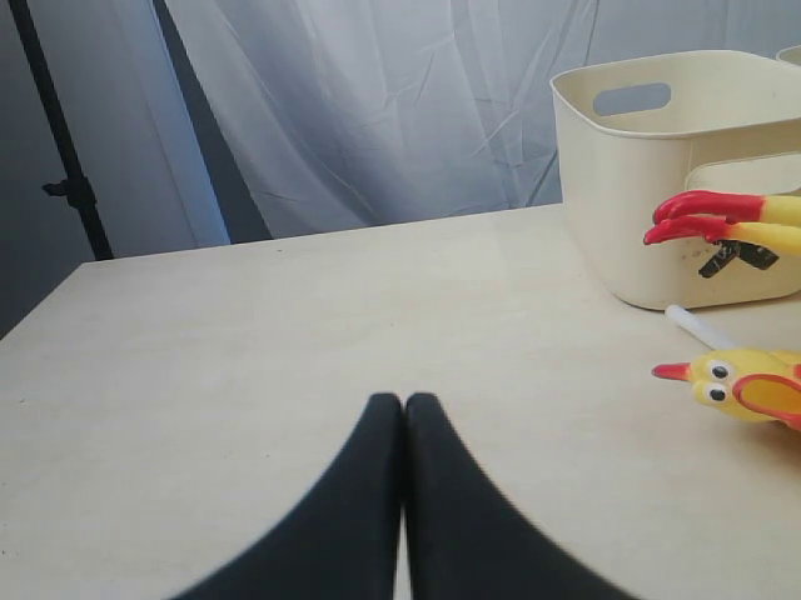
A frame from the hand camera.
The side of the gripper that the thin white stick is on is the right.
